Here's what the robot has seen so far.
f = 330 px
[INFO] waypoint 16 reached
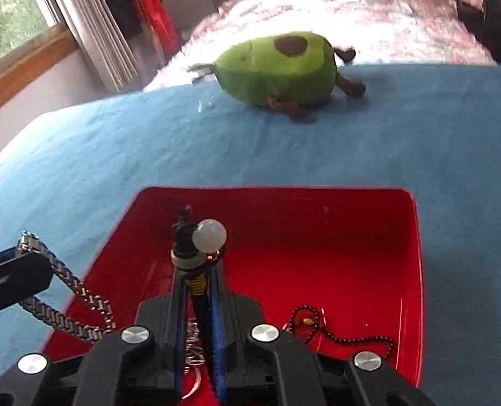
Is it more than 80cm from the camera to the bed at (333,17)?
Yep

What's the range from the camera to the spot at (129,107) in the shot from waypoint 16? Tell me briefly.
Roughly 65.2cm from the viewpoint.

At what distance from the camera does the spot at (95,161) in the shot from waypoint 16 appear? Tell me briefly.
It's roughly 52.1cm from the lens.

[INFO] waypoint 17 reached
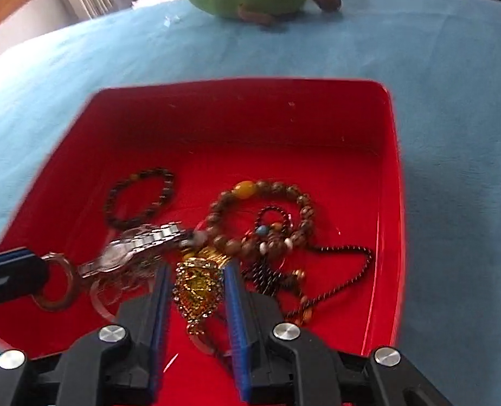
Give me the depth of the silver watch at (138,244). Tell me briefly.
Roughly 23.1cm.

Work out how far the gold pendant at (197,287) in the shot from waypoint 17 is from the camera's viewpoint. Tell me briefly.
That's 13.1cm.

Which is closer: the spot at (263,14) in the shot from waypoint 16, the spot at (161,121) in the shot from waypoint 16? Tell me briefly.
The nearer one is the spot at (161,121) in the shot from waypoint 16.

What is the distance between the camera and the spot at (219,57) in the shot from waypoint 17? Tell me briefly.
Looks like 37.8cm.

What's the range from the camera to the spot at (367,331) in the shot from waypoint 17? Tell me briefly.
It's 18.5cm away.

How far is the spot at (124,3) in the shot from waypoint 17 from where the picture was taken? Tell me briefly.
187.2cm, roughly.

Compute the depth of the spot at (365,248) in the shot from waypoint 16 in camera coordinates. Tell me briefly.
The spot at (365,248) in the shot from waypoint 16 sits about 28.9cm away.

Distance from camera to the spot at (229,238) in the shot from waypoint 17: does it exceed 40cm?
Nope

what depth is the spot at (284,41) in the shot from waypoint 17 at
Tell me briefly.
Depth: 37.2cm.

